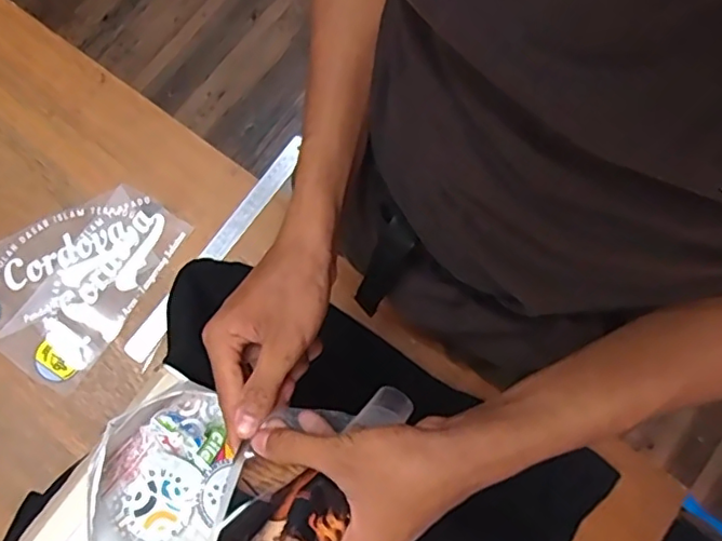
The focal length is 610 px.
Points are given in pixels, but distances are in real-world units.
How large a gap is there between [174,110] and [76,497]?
125.8 centimetres

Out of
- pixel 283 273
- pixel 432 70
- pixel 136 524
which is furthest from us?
pixel 136 524

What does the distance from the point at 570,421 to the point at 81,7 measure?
5.639 ft

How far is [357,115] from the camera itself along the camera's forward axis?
0.42m

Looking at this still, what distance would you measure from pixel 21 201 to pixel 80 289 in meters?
0.13

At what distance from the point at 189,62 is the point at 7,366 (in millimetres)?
1191

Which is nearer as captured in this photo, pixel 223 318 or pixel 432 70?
pixel 432 70

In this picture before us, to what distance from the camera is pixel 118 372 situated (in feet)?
2.19

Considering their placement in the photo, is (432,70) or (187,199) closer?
(432,70)

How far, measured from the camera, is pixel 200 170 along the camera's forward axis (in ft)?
2.43

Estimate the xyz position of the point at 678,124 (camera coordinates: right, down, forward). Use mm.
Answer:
(111, -52, 238)

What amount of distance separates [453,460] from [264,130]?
139.3cm

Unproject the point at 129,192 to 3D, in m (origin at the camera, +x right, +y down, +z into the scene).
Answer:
(-0.284, -0.095, 0.711)

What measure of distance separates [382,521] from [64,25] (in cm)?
166.0

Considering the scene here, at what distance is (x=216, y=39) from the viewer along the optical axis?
64.93 inches

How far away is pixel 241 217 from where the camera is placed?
0.73 m

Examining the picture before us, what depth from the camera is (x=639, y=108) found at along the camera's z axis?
9.54 inches

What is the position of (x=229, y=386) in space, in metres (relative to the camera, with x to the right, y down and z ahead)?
(-0.086, 0.074, 0.381)

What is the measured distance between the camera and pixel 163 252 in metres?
0.70

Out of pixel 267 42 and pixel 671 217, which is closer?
pixel 671 217

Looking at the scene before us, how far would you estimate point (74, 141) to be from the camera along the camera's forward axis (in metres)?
0.72

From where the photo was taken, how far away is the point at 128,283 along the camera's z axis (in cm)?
69.2

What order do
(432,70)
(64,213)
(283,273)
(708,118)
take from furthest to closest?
(64,213), (283,273), (432,70), (708,118)
